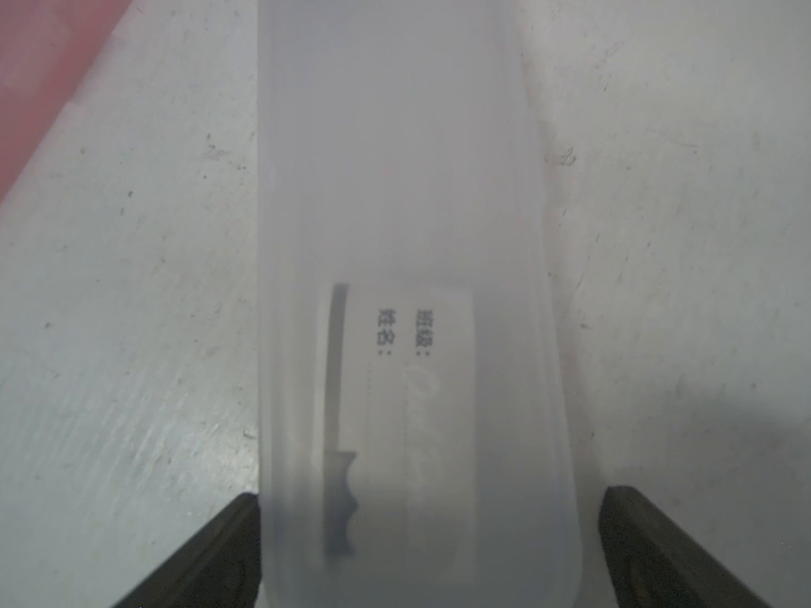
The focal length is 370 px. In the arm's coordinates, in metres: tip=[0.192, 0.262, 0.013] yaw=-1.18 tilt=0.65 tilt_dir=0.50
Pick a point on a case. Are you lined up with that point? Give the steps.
Case: at (403, 177)
Where the gripper would land, going straight down: (418, 493)
Error right in the picture ≈ -0.005 m
Error up in the picture ≈ 0.085 m
Picture right, in the arm's axes = (cos(yaw), sin(yaw)) = (cos(-1.18), sin(-1.18)) = (0.381, -0.925)
Picture up, in the arm's axes = (-sin(yaw), cos(yaw)) = (0.925, 0.381)
Move = error right × picture right + error up × picture up = -0.005 × (0.381, -0.925) + 0.085 × (0.925, 0.381) = (0.077, 0.037) m
Target = tip + move = (0.192, 0.262) + (0.077, 0.037) = (0.269, 0.299) m
Length of the move = √(0.077² + 0.037²) = 0.085 m
Lined up (within 0.02 m)? 0.085 ≥ 0.02, so no
